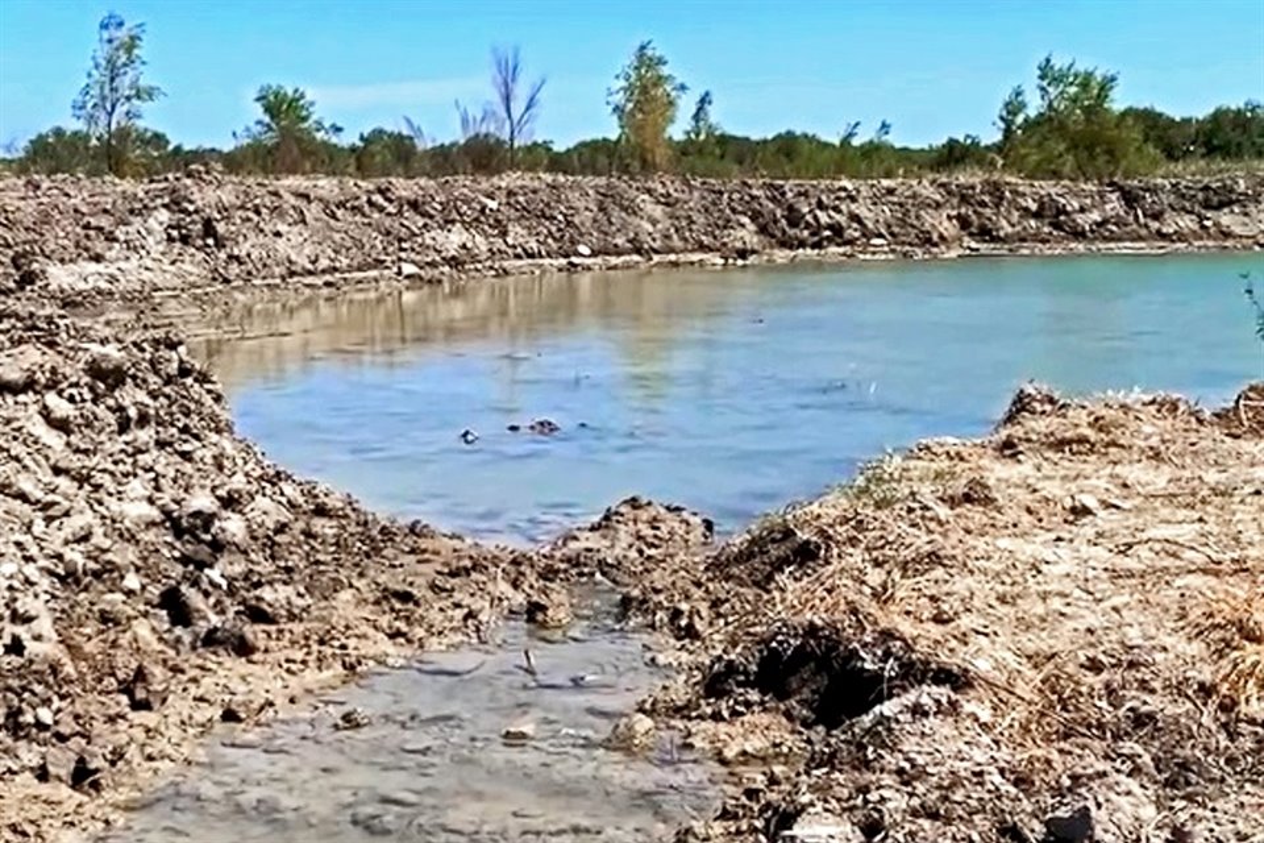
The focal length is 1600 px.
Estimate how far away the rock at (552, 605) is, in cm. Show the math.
Edges: (524, 610), (572, 610)
Real size ≈ 24.7 cm
Size in the image = 572 - 524 = 48 px
Distance = focal length × real size / size in the image = 1600 × 24.7 / 48 = 823.3 cm
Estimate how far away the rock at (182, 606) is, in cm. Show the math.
Edges: (158, 607), (209, 607)
Real size ≈ 24.0 cm
Size in the image = 209 - 158 = 51 px
Distance = focal length × real size / size in the image = 1600 × 24.0 / 51 = 752.9 cm
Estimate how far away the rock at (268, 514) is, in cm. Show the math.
Edges: (245, 514), (292, 515)
Real size ≈ 26.8 cm
Size in the image = √((292 - 245)² + (515 - 514)²) = 47 px
Distance = focal length × real size / size in the image = 1600 × 26.8 / 47 = 912.3 cm
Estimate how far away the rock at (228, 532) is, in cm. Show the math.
Edges: (211, 531), (248, 531)
Real size ≈ 19.6 cm
Size in the image = 248 - 211 = 37 px
Distance = focal length × real size / size in the image = 1600 × 19.6 / 37 = 847.6 cm
